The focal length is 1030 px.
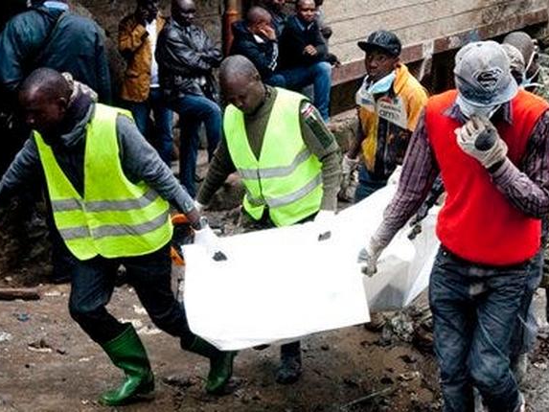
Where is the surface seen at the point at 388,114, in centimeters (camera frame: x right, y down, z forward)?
(60, -48, 541)

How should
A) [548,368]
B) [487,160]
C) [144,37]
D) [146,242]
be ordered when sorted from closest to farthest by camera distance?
1. [487,160]
2. [146,242]
3. [548,368]
4. [144,37]

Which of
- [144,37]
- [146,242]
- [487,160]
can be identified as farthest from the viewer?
[144,37]

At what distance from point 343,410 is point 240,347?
0.98 meters

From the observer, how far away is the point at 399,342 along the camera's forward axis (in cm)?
553

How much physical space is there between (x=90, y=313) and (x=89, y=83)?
2086 mm

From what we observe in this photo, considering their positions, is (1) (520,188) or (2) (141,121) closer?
(1) (520,188)

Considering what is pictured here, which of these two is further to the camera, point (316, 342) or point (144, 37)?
point (144, 37)

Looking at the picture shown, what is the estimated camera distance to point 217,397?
481 centimetres

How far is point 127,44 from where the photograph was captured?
266 inches

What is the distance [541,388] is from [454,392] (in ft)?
4.08

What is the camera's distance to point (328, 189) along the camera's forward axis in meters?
4.71

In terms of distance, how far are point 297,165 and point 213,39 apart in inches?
141

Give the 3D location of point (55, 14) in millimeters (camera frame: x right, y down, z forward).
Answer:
(-1261, -1099, 5961)

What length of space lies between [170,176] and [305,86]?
4.32 metres

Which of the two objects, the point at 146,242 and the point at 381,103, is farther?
the point at 381,103

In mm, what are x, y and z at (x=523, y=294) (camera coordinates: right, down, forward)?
(990, 352, 4066)

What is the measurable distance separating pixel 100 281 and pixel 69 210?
0.33m

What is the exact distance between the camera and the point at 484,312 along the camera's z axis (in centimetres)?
394

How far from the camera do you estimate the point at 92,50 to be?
19.8ft

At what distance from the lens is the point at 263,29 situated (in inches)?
298

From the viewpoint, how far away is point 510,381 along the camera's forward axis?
13.1 ft

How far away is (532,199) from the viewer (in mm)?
3528
